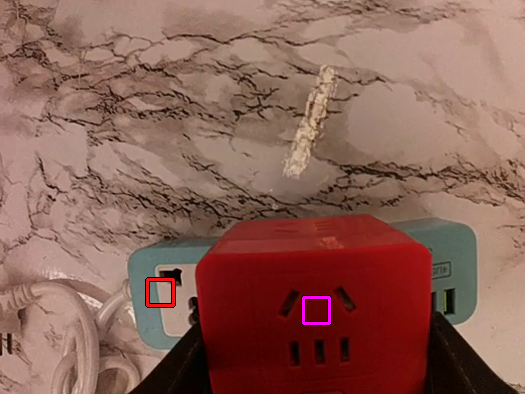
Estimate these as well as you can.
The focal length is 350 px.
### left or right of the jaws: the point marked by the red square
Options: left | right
left

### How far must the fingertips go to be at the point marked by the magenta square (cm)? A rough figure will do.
2 centimetres

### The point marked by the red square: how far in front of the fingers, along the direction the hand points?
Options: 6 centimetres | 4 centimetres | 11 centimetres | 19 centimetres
4 centimetres

